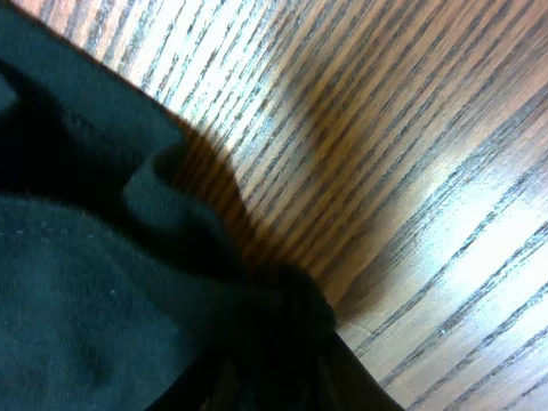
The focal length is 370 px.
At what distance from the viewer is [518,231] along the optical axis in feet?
0.257

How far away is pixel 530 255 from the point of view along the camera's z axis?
0.080m

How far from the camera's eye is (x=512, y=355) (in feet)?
0.294

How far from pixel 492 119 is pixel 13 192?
10.5 centimetres

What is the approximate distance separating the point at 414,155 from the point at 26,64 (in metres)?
0.082

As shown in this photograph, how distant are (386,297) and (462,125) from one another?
42 mm

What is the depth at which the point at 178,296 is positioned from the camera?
0.279 ft

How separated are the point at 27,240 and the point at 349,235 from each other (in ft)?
0.242

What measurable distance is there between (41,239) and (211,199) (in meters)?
0.040

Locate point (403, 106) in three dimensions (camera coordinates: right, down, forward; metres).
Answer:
(0.025, -0.019, 0.072)

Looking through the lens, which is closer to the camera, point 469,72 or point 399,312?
point 469,72

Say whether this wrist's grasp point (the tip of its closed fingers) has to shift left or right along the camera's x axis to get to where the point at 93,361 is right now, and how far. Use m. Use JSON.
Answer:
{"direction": "left", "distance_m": 0.050}

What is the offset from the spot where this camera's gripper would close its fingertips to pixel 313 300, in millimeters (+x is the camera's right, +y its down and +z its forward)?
(9, -12, -9)

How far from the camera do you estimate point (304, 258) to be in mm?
87

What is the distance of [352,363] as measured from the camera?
68 millimetres

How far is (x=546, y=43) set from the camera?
0.065 meters

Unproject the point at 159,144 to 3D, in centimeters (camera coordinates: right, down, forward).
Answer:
(-2.4, -1.3, 7.8)

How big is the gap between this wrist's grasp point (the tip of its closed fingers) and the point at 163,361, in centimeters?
2.9

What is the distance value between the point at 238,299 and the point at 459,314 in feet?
0.172

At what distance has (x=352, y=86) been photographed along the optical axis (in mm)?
72

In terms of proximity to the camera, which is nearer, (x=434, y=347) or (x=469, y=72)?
(x=469, y=72)

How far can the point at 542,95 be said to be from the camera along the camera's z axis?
0.068 meters

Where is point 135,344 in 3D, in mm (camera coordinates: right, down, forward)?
(-36, 36, 96)
